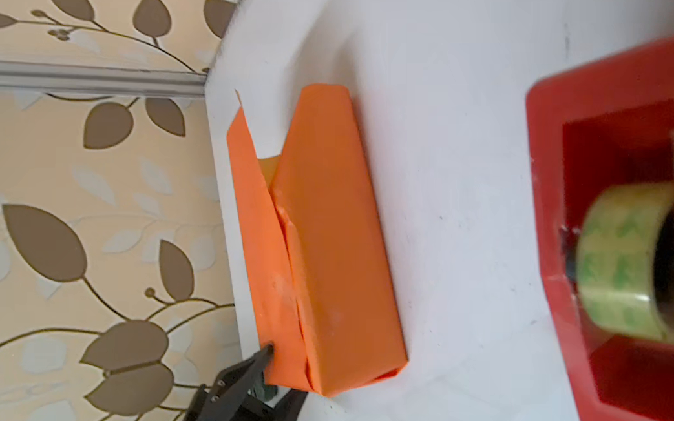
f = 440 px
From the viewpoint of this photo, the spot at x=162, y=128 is 84.6 cm away.
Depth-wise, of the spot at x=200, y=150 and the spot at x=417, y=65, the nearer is the spot at x=417, y=65.
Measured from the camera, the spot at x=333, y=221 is 31.6 cm away.
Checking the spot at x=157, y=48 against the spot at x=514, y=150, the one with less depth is the spot at x=514, y=150.
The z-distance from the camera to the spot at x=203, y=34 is 73.1 cm.
